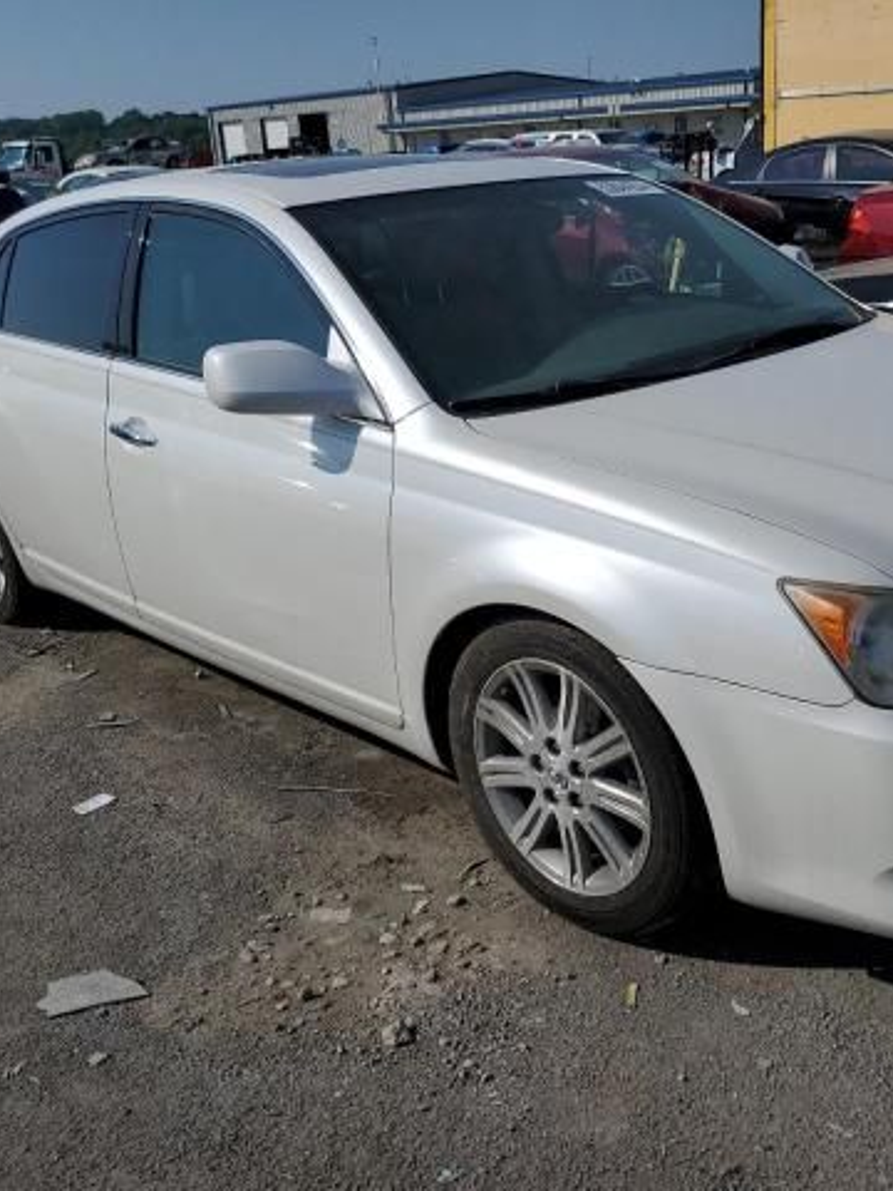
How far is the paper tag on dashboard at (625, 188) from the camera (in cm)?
429.7
